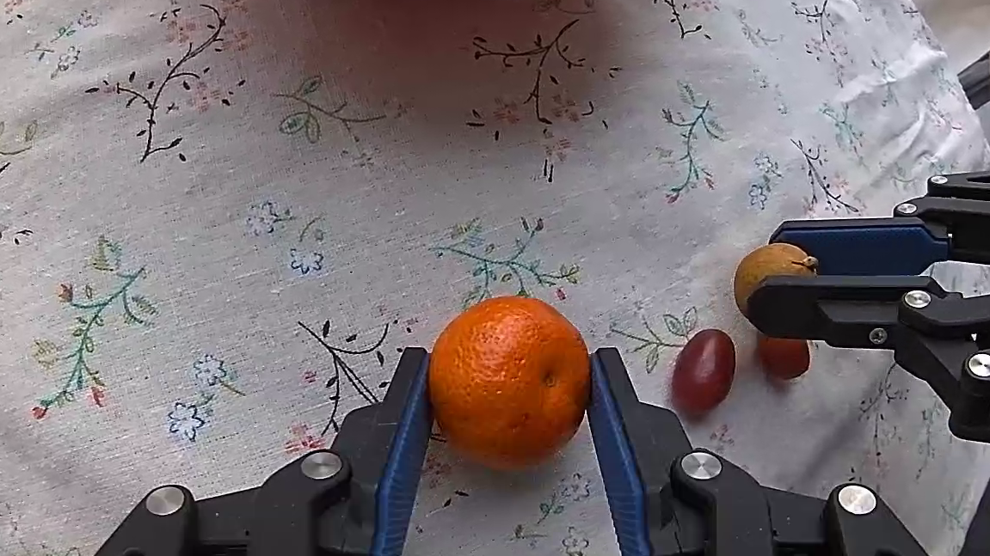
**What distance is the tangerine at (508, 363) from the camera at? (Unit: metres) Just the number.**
0.103

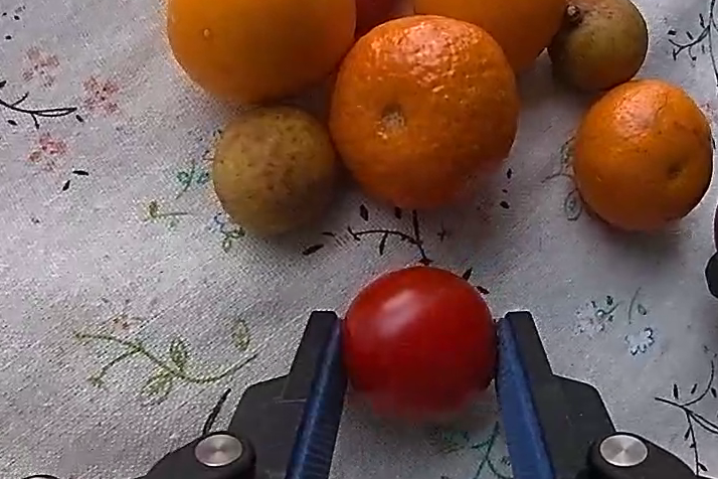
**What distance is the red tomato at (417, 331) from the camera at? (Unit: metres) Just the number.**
0.107

